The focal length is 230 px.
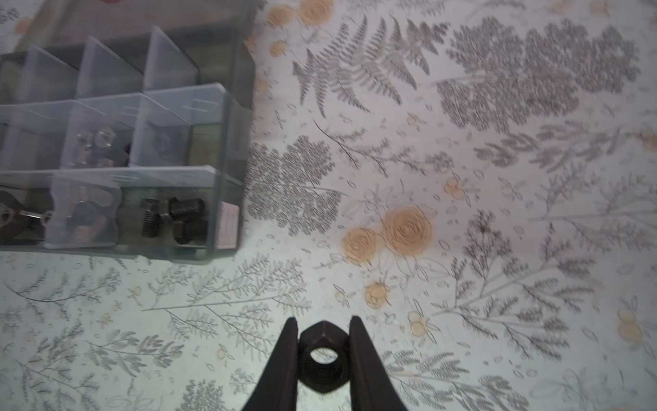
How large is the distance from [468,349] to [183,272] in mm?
255

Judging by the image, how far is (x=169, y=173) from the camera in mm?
189

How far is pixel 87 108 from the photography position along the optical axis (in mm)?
216

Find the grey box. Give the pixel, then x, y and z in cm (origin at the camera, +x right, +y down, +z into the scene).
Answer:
(228, 178), at (-8.0, -1.6, 19.1)

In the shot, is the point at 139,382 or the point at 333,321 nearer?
the point at 333,321

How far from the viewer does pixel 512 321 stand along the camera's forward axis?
0.561 ft

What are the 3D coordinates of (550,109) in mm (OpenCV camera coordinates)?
(187, -70, 192)

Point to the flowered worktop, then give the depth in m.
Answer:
[462, 249], 0.185 m

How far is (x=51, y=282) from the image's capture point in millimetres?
251

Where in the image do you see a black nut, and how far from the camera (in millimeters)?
(322, 381), 89 millimeters

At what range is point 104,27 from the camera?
306 mm

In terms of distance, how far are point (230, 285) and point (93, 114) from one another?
20.2 cm

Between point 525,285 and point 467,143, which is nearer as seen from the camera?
point 525,285

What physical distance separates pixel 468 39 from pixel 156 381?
412 mm

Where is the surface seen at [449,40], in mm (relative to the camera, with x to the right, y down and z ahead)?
(118, -140, 218)

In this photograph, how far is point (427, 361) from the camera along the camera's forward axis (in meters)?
0.176

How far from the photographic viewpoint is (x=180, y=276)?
0.225 meters

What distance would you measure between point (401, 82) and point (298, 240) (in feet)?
0.555

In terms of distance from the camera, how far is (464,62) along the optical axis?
0.694ft
